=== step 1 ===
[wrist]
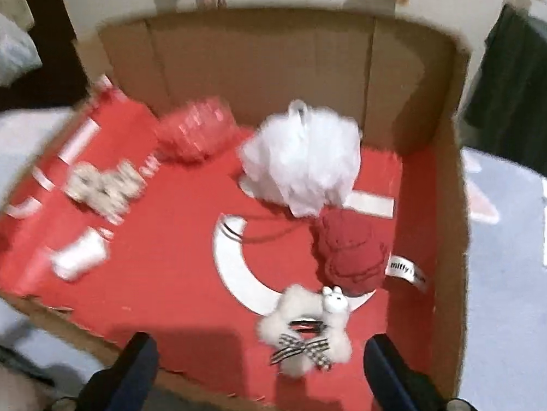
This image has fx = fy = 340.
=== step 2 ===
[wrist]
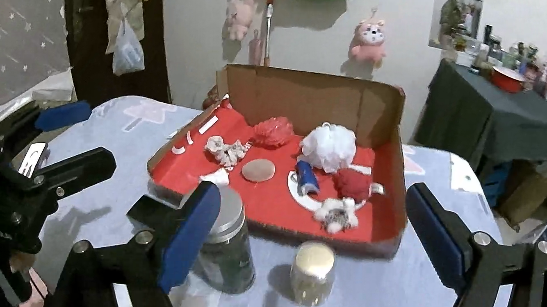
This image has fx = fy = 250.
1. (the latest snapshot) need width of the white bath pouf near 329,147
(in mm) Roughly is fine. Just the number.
89
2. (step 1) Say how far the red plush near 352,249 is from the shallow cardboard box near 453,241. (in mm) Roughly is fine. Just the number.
67
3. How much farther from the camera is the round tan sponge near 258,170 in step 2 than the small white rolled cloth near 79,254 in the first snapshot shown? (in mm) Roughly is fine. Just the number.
153
